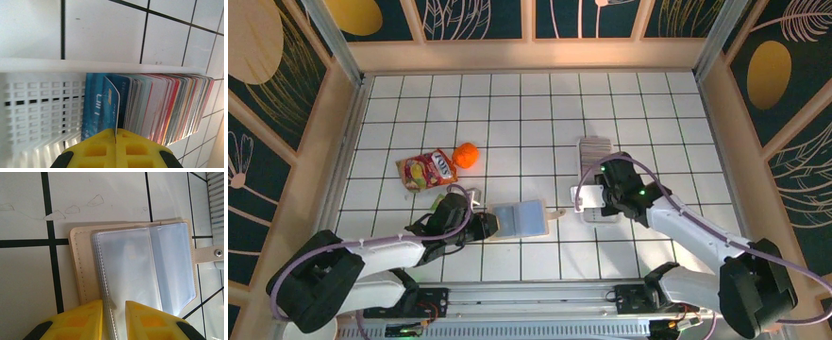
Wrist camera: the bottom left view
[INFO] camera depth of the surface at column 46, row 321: 6.5 centimeters
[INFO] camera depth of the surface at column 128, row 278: 10.7 centimeters
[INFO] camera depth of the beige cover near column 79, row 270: 8.9 centimeters
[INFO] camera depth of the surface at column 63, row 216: 8.7 centimeters
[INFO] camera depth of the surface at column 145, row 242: 12.3 centimeters
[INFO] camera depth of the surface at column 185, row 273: 16.5 centimeters
